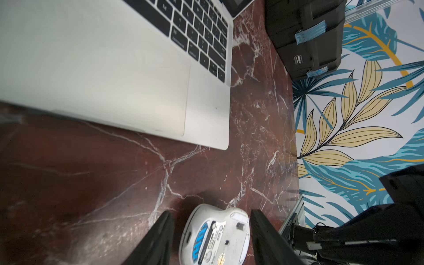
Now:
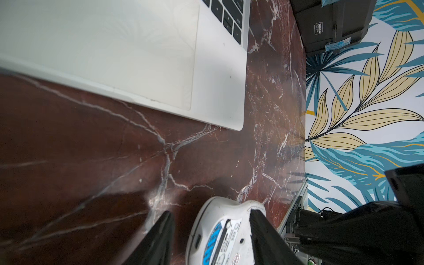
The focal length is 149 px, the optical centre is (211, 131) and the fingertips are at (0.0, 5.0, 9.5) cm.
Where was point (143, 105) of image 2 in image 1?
[150, 133]
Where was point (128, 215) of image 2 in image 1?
[136, 214]
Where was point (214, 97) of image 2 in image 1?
[202, 125]
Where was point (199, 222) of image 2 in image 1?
[190, 222]
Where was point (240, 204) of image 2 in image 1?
[224, 210]
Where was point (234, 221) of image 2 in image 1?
[219, 223]
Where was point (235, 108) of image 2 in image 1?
[220, 132]
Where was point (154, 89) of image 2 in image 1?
[157, 122]
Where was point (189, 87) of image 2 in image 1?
[183, 119]
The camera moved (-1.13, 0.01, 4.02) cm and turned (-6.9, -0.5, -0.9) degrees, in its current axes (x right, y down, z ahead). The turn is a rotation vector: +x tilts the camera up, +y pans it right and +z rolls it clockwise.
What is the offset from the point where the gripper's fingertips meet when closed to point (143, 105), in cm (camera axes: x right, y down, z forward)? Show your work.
Same point in image 1: (150, 133)
Lens distortion: small, but non-square pixels can throw off triangulation
Depth ≈ 9.0 cm
Right of the camera = (x - centre x) · depth / focal length = (143 - 211) · 9.0 / 149 = -4.1 cm
Down from the camera = (y - centre y) · depth / focal length = (105 - 131) · 9.0 / 149 = -1.6 cm
From the fingertips = (right, down, depth) - fingertips = (-4.1, -1.6, 9.0) - (0.0, 5.0, 9.5) = (-4.1, -6.6, -0.5) cm
Between the fingers? no
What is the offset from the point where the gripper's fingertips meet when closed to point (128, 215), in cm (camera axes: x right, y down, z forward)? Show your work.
Same point in image 1: (136, 214)
Lens distortion: small, but non-square pixels can throw off triangulation
Depth ≈ 8.9 cm
Right of the camera ≈ -5.0 cm
Down from the camera ≈ 4.7 cm
From the fingertips = (right, down, depth) - fingertips = (-5.0, 4.7, 8.9) - (0.0, 5.0, 9.5) = (-5.0, -0.3, -0.6) cm
Between the fingers? no
